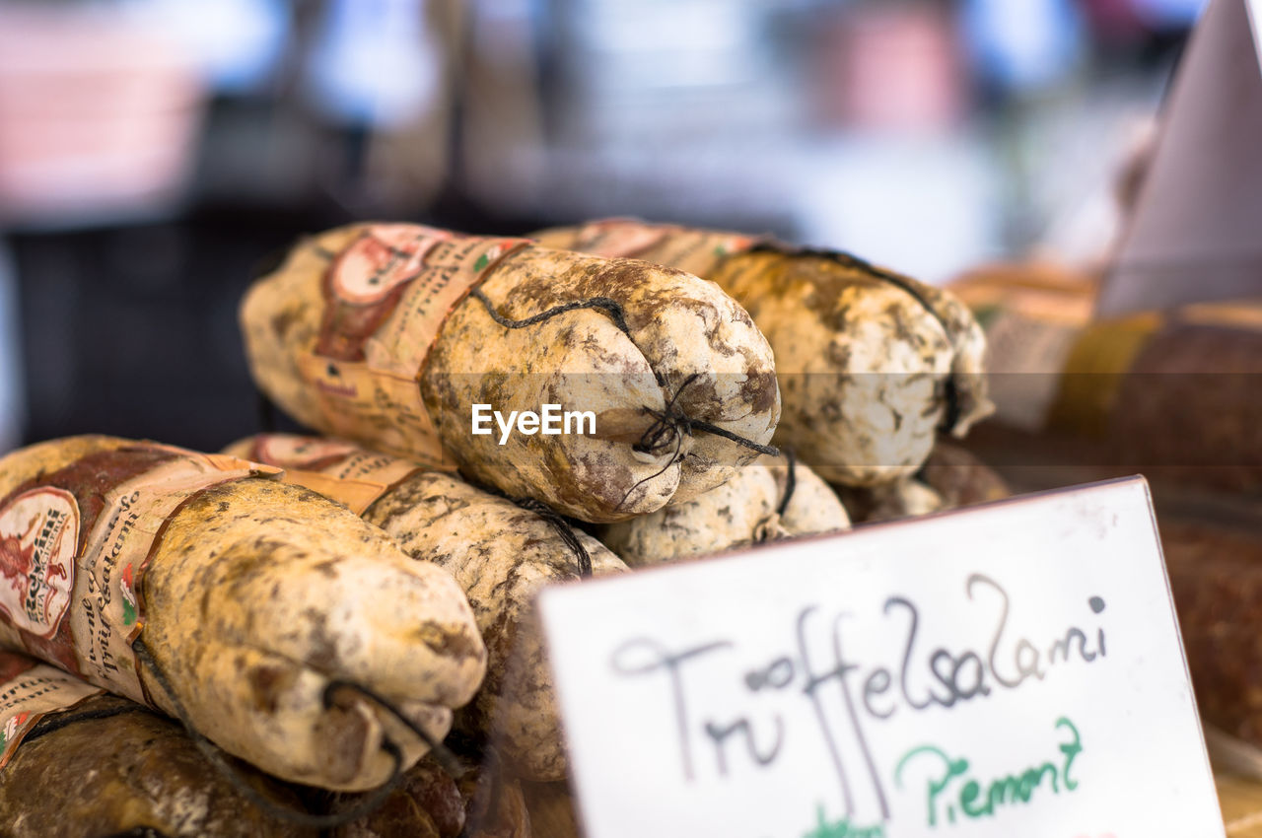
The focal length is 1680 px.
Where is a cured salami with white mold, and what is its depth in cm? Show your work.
Pixel: (518, 356)
Endpoints: (242, 307), (779, 413)
Span in pixels = sqrt((779 - 242)**2 + (413 - 307)**2) = 547 px
True span ~ 13.0 cm
Depth = focal length * true span / span in pixels = 1680 * 13.0 / 547 = 39.9 cm
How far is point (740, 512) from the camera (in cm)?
41.7
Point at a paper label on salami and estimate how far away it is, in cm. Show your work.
Pixel: (131, 558)
Endpoints: (81, 671), (184, 452)
Span in pixels = sqrt((184 - 81)**2 + (671 - 452)**2) = 242 px
True span ~ 5.5 cm
Depth = focal length * true span / span in pixels = 1680 * 5.5 / 242 = 38.2 cm
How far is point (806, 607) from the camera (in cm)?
33.8
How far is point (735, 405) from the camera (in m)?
0.375
